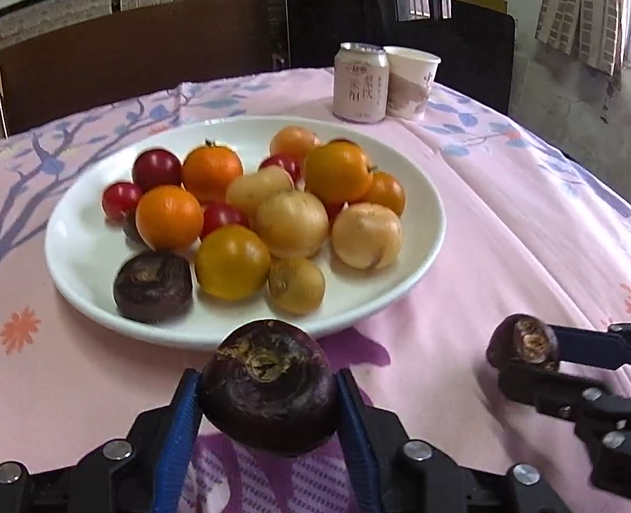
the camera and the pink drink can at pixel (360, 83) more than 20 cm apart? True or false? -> True
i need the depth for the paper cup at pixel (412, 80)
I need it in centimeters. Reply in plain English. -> The paper cup at pixel (412, 80) lies at roughly 40.9 cm from the camera.
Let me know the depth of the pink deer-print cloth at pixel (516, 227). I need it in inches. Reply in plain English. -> The pink deer-print cloth at pixel (516, 227) appears at a camera distance of 10.9 in.
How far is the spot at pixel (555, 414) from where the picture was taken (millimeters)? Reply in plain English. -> The spot at pixel (555, 414) has a depth from the camera of 122 mm.
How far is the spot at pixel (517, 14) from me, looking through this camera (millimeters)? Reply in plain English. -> The spot at pixel (517, 14) is at a depth of 1168 mm.
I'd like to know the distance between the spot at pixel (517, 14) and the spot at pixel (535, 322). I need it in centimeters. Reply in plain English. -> Going straight from the spot at pixel (517, 14) to the spot at pixel (535, 322) covers 165.2 cm.
